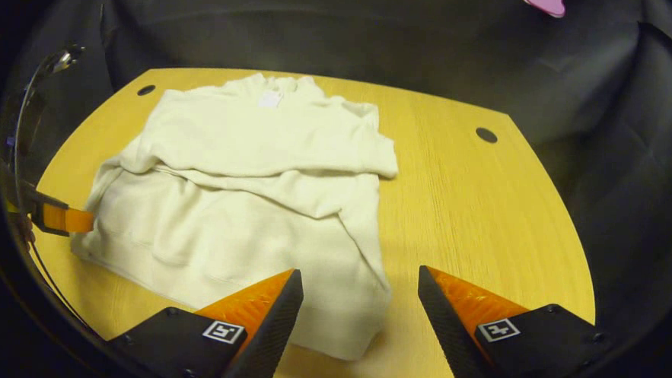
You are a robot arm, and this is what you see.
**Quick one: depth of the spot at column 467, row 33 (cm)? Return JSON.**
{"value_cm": 38.4}

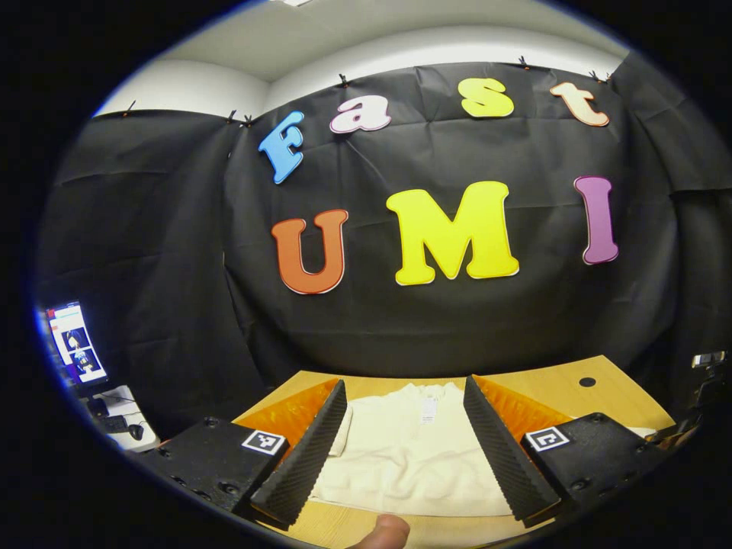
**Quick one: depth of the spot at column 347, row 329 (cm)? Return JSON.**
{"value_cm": 73.3}

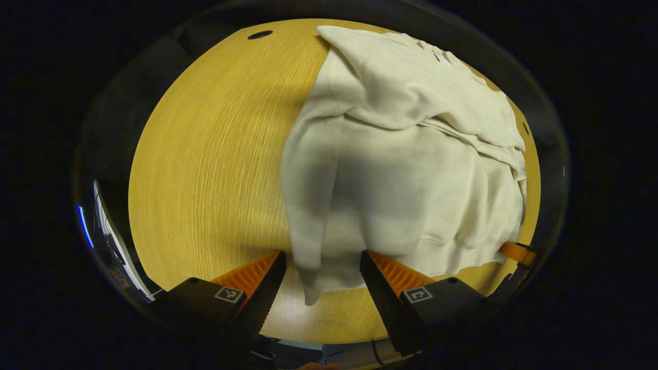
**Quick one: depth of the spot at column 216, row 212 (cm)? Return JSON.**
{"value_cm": 13.9}

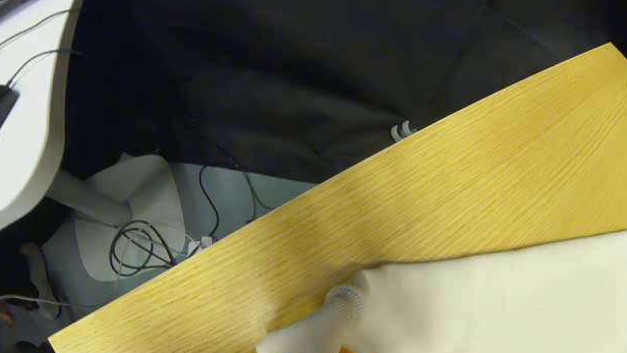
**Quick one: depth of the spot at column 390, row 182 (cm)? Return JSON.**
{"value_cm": 18.0}

